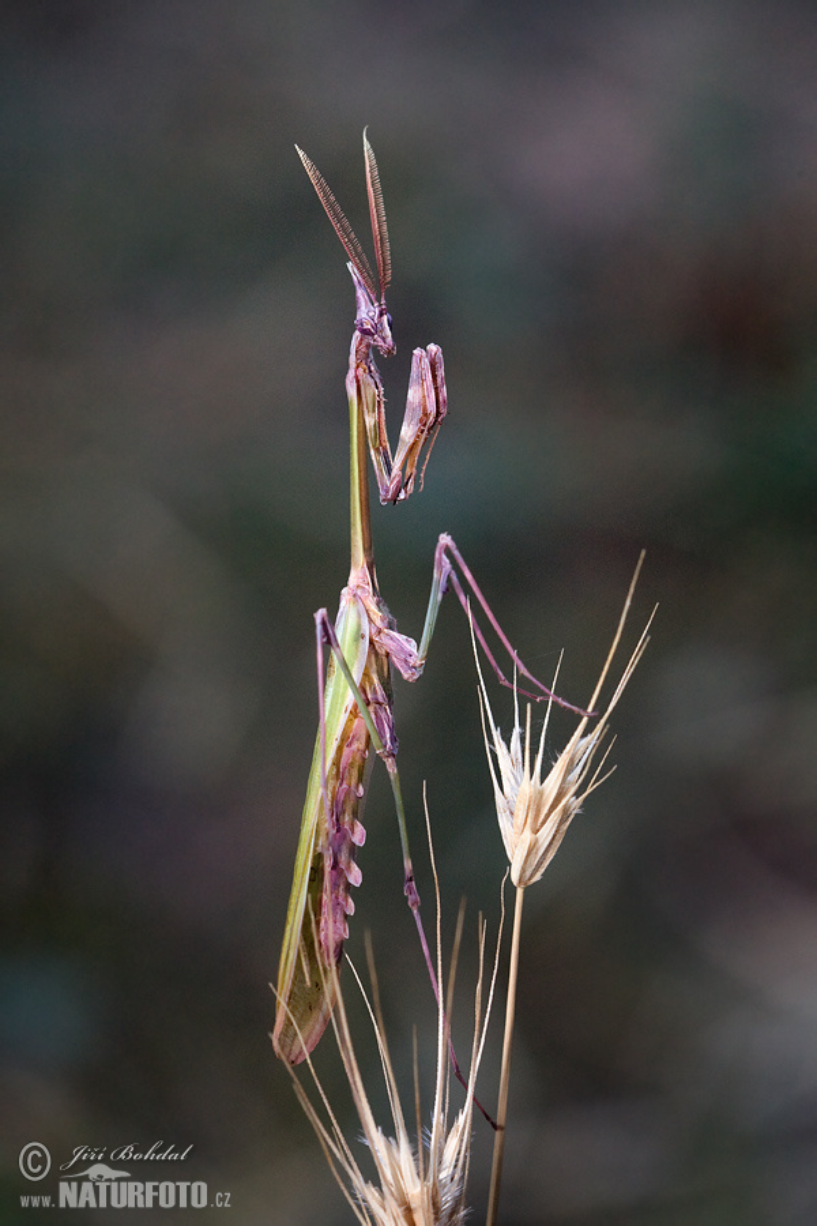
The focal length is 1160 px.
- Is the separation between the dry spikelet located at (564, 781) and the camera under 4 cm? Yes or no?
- no
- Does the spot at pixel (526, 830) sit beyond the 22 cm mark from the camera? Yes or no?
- no
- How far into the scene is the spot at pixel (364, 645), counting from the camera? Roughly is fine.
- 11 cm.
